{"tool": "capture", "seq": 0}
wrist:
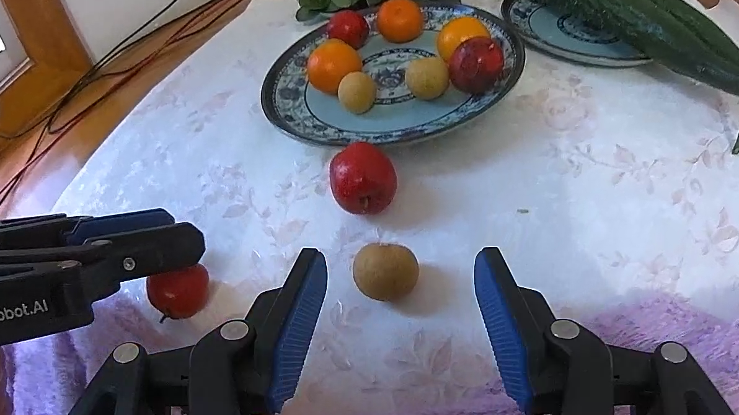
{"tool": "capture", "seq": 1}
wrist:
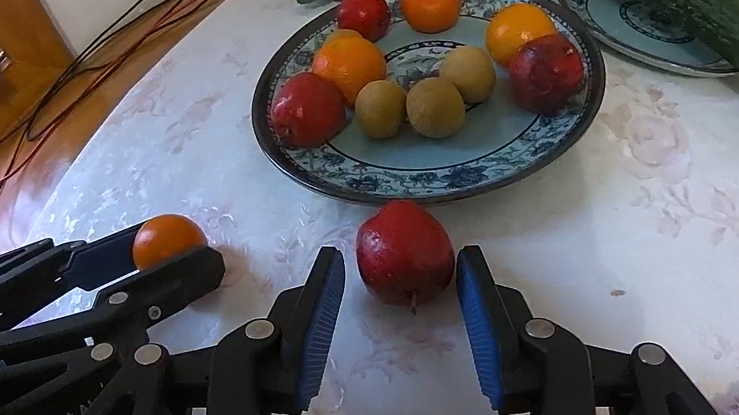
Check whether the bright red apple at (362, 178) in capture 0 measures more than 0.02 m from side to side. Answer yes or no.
Yes.

